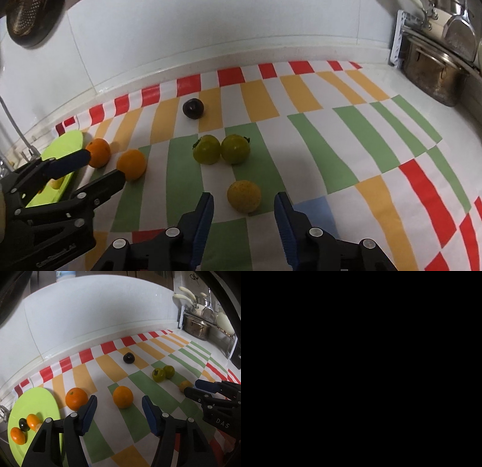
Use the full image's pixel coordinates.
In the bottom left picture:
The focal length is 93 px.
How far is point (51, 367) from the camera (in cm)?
21.3
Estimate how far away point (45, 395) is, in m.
0.145
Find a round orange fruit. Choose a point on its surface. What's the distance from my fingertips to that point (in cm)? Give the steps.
Where the fingertips would meet: at (119, 397), depth ≈ 13.1 cm
Round orange fruit: at (123, 396), depth ≈ 13.4 cm
Ahead = object depth − fingertip depth = 13.4 − 13.1 = 0.3 cm
Right of the fingertips ≈ 0.6 cm
Down from the fingertips ≈ 0.0 cm
Distance = √(ahead² + right² + down²) = √(0.3² + 0.6² + 0.0²) = 0.7 cm
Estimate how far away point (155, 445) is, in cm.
9.6
